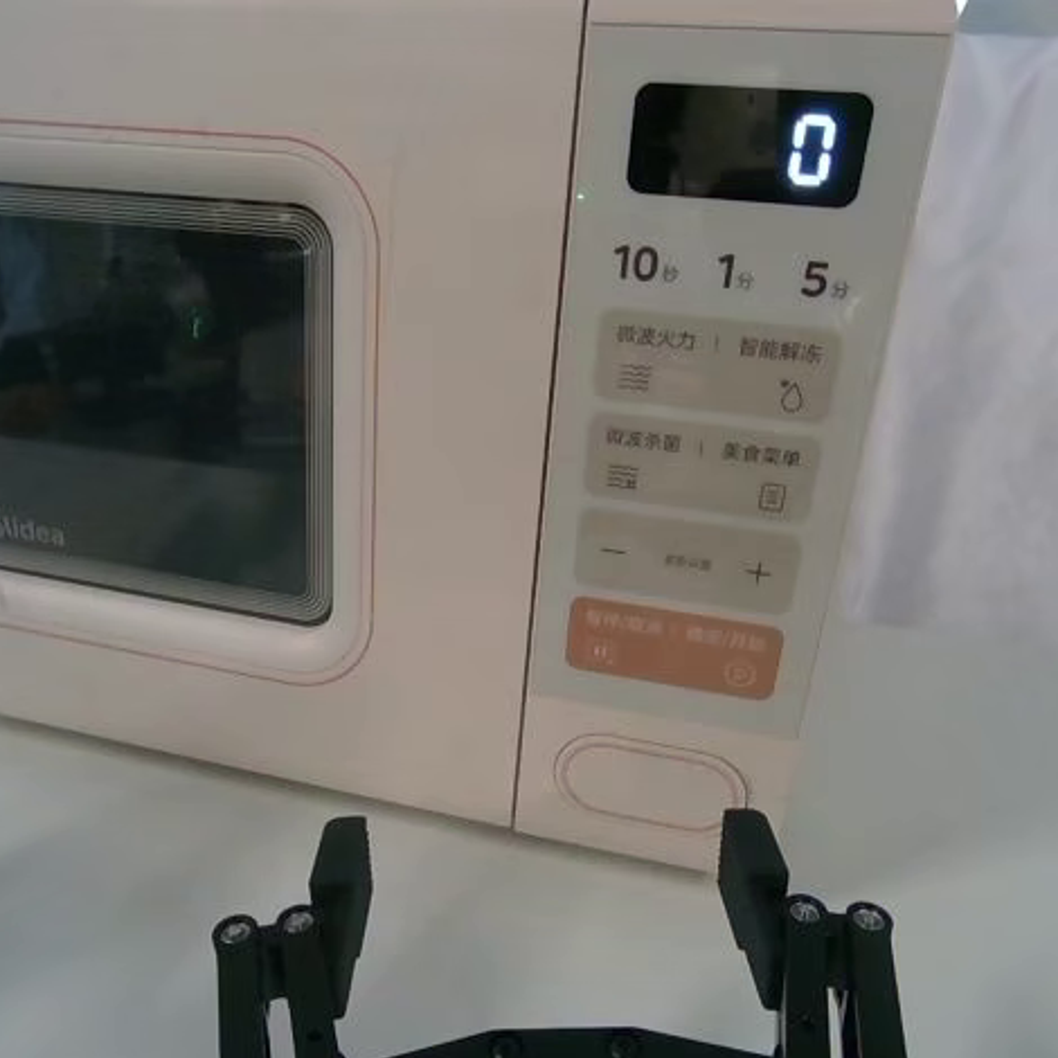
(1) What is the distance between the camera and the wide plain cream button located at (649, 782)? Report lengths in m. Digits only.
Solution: 0.262
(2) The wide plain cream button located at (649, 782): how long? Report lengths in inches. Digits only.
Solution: 2.2
